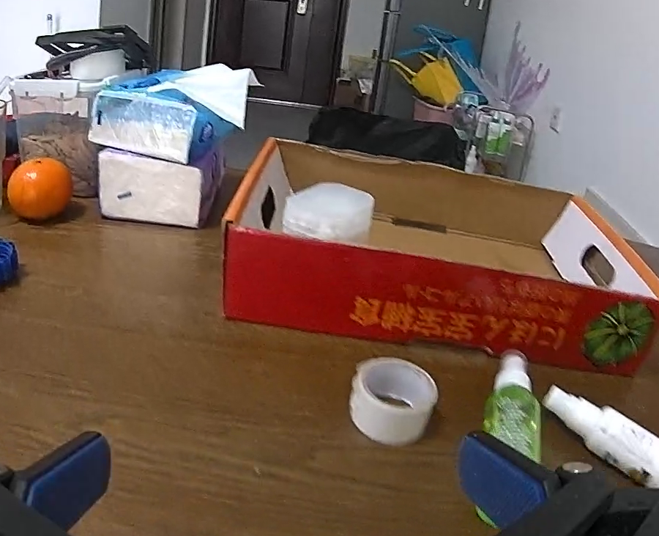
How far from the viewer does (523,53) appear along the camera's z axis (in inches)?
86.78

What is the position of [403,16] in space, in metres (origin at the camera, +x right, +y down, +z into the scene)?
(0.430, -1.396, 2.806)

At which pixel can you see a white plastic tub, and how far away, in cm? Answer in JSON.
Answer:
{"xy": [328, 213], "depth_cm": 35.6}

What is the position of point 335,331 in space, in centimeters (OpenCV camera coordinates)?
(0.4, 4.3, 37.3)

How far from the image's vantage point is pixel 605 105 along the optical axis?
1.472 meters

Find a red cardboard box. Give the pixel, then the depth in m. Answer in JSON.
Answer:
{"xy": [436, 312], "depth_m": 0.361}

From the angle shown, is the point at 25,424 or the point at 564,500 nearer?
the point at 564,500

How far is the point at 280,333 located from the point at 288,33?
15.047 feet

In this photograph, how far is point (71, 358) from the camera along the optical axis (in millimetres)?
309

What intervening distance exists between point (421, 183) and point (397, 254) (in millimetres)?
234

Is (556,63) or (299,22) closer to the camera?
(556,63)

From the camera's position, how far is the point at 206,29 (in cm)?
437.0

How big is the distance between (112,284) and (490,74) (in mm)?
2690

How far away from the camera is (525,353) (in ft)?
1.233

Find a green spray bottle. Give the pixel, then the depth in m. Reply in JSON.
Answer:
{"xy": [511, 411], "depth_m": 0.282}

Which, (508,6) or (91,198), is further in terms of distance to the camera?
(508,6)

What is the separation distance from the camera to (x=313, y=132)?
1.533 metres

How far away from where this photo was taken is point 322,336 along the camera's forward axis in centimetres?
37.3

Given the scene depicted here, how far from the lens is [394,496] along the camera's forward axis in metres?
0.259

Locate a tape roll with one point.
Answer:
(394,402)

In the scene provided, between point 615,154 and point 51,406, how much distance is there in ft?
5.069

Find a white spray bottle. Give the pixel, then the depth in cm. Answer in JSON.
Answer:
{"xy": [612, 437], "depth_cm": 28.6}
